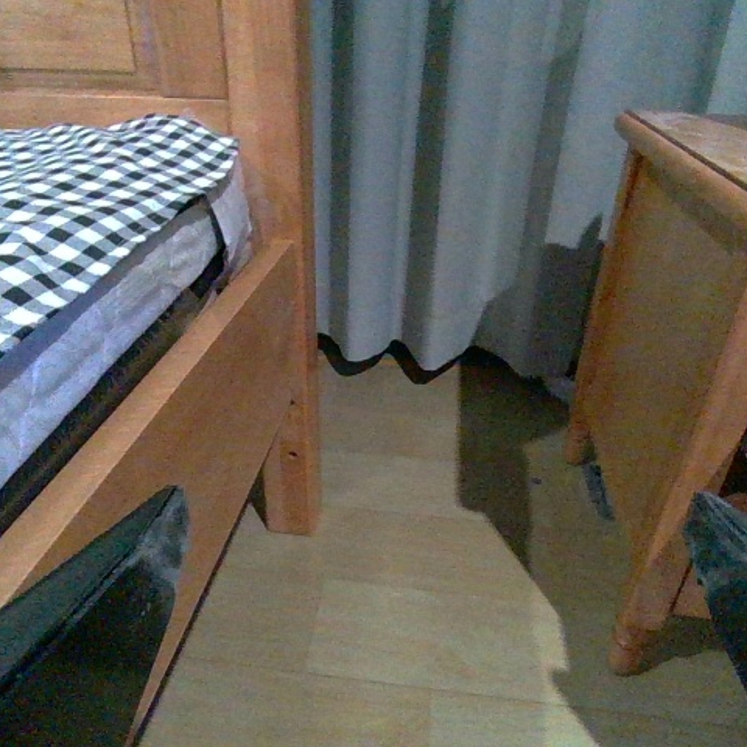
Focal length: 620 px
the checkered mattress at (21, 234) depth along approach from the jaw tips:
8 inches
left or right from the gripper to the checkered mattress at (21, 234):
Left
